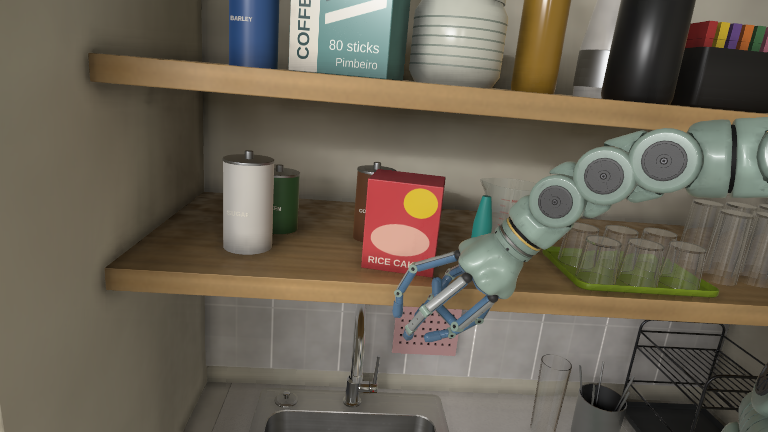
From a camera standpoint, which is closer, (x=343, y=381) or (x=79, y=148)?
(x=79, y=148)

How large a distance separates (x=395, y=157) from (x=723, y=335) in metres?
1.118

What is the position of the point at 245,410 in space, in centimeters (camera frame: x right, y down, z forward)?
(-38.6, 54.2, 135.5)

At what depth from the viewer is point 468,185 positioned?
1337 millimetres

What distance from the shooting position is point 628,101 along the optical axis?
773 mm

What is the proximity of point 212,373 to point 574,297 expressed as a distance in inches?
43.05

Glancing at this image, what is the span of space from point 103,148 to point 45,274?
0.724ft

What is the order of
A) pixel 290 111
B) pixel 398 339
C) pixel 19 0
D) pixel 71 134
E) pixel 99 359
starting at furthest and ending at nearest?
pixel 398 339
pixel 290 111
pixel 99 359
pixel 71 134
pixel 19 0

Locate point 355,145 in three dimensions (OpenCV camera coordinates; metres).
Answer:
(-0.076, -0.187, 1.289)

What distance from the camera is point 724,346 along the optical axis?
1511 mm

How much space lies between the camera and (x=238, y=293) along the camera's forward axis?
80.8 cm

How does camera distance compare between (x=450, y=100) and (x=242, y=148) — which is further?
(x=242, y=148)

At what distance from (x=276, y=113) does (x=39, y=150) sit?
69.4 centimetres

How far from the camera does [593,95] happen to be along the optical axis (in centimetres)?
95.6

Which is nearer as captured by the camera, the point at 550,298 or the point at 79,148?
the point at 79,148

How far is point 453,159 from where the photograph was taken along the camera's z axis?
4.311 ft

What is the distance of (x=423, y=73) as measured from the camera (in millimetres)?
833

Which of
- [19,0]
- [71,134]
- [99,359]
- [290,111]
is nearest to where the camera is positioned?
[19,0]

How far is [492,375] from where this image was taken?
1.502m

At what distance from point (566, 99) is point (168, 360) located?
0.999 meters

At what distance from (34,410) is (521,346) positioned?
1225 millimetres

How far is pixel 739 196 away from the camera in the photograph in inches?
20.00

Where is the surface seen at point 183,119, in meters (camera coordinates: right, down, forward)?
(-0.456, -0.220, 1.106)
